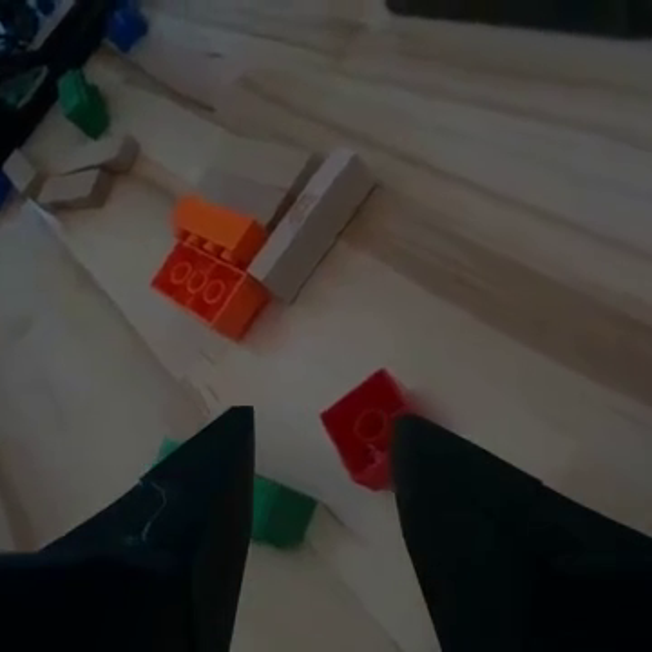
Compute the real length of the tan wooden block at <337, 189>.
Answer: Best guess, 7.6 centimetres.
